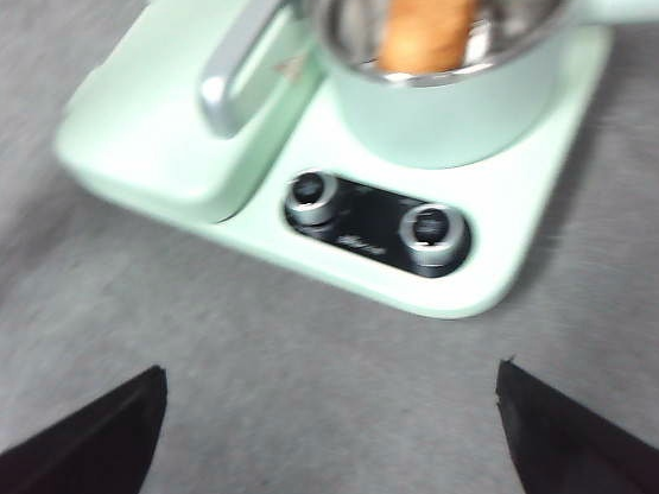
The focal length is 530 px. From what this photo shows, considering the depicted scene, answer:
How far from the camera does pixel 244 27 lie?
35.4 cm

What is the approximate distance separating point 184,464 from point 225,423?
37 millimetres

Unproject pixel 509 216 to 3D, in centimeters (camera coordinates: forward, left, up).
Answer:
(32.7, -11.0, 1.8)

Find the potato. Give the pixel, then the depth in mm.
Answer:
(426, 18), 304 mm

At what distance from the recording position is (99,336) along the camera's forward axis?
0.424 meters

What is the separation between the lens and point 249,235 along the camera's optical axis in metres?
0.366

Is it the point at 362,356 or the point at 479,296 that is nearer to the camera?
the point at 479,296

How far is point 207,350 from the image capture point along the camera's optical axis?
1.299ft

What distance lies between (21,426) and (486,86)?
0.404 metres

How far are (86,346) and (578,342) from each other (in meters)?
0.359

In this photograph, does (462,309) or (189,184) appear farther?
(189,184)

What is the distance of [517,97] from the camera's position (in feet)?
1.007

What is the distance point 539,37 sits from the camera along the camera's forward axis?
0.909 feet

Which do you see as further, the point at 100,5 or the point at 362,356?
the point at 100,5

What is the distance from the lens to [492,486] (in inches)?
12.32

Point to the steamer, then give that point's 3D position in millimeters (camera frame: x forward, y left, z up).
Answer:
(445, 101), at (295, -64, 80)

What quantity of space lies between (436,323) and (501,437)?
8.1 centimetres

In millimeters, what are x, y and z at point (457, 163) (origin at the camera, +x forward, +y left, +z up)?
(346, -83, 54)

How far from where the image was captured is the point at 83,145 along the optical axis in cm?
39.7
